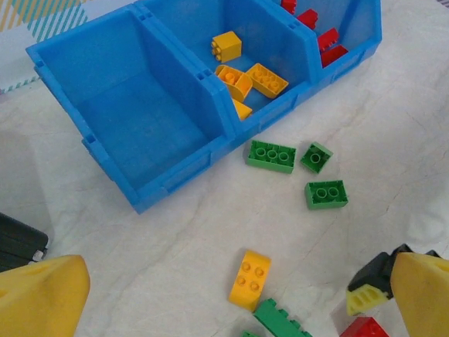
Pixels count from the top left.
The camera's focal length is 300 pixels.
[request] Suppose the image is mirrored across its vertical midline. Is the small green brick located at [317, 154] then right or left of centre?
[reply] left
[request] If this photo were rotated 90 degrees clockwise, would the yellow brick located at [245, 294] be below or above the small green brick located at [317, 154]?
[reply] above
